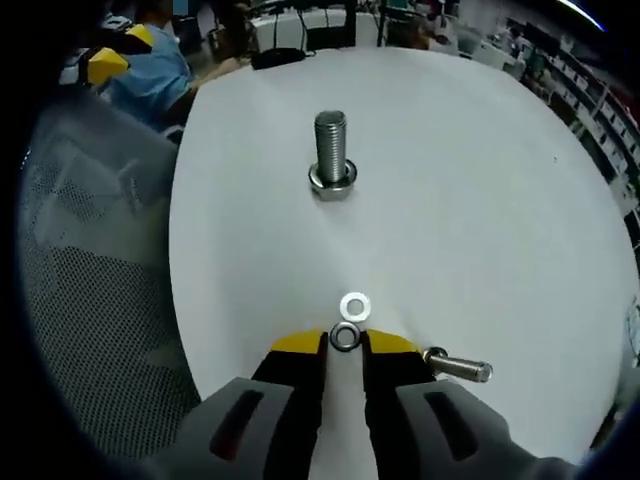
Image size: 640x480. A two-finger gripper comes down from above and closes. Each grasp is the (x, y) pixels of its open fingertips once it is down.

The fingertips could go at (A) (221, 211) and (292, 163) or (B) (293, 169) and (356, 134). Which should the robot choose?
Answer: B

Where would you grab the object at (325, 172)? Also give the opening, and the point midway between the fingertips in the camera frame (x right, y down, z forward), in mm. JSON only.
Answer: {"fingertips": [[298, 157], [363, 152]], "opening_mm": 44, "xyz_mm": [-3, -57, 135]}

